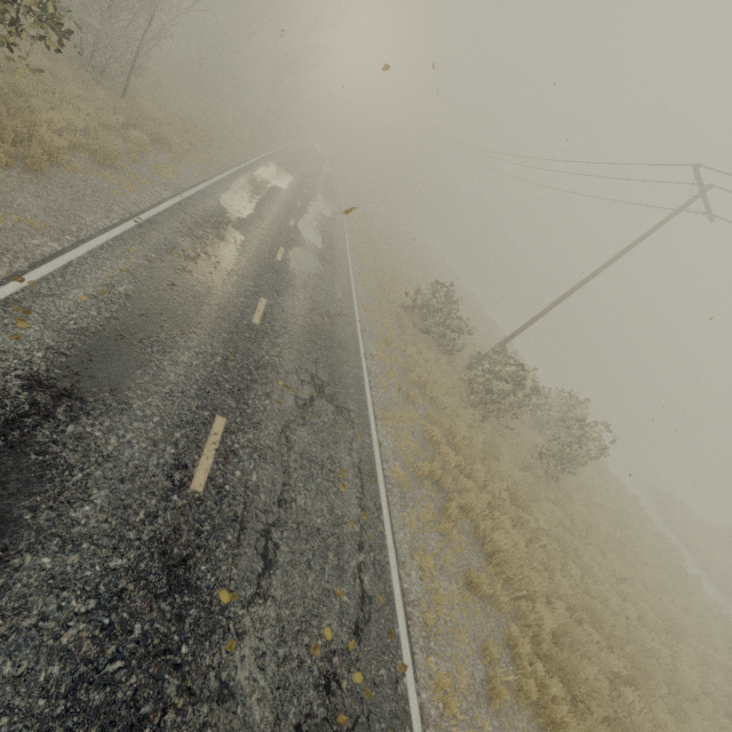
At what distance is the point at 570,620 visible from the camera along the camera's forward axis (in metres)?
8.58

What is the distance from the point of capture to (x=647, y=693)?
797cm

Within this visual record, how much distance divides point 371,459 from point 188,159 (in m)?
15.6

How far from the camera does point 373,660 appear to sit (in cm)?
498

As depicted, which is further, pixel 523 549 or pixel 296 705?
pixel 523 549

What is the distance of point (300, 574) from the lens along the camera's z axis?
16.9 ft

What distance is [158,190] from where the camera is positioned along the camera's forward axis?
11898 mm

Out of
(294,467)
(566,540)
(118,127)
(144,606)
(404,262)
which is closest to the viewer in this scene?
(144,606)

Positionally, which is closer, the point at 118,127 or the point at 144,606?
the point at 144,606

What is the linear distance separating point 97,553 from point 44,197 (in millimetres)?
8260

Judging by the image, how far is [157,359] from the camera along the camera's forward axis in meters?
6.35

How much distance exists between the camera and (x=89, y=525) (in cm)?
403

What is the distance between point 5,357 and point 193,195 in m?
10.3

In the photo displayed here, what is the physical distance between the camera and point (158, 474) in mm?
4906

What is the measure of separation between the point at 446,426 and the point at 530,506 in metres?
3.49

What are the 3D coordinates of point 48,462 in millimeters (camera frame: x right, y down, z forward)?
(-3669, 1117, 4230)

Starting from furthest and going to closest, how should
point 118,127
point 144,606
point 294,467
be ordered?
point 118,127, point 294,467, point 144,606

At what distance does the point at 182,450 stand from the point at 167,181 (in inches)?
453

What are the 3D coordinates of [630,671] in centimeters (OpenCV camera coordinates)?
(592, 684, 819)

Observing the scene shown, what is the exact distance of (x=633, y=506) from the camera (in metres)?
20.1

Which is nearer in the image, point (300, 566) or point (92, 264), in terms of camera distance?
point (300, 566)
